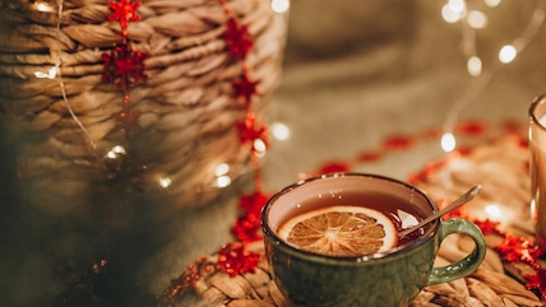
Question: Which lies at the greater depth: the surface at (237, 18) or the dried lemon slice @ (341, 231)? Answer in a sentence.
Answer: Comparing the surface at (237, 18) with the dried lemon slice @ (341, 231), the object at greater depth is the surface at (237, 18).

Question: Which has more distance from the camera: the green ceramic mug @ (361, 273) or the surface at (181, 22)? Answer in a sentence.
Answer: Between the green ceramic mug @ (361, 273) and the surface at (181, 22), the one that lies farther from the camera is the surface at (181, 22).

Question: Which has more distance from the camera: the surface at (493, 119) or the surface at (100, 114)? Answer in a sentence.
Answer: Looking at the surface at (100, 114) and the surface at (493, 119), the one further back is the surface at (493, 119).

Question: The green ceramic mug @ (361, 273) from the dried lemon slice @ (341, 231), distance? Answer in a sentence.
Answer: The actual distance between the green ceramic mug @ (361, 273) and the dried lemon slice @ (341, 231) is close to 4.8 cm.

